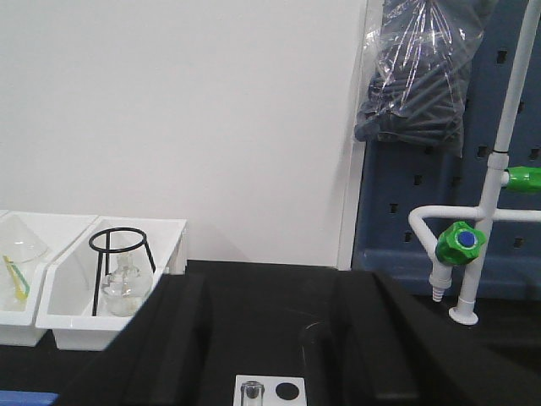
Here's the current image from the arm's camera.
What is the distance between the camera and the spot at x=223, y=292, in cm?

around 73.4 centimetres

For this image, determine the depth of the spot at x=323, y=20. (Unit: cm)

around 69.5 centimetres

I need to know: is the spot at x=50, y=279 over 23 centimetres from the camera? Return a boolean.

true

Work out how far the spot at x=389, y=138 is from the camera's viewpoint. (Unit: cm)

around 65.9 centimetres

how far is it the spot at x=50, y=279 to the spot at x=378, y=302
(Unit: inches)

around 22.6 inches

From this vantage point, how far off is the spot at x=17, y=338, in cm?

around 58.1 centimetres

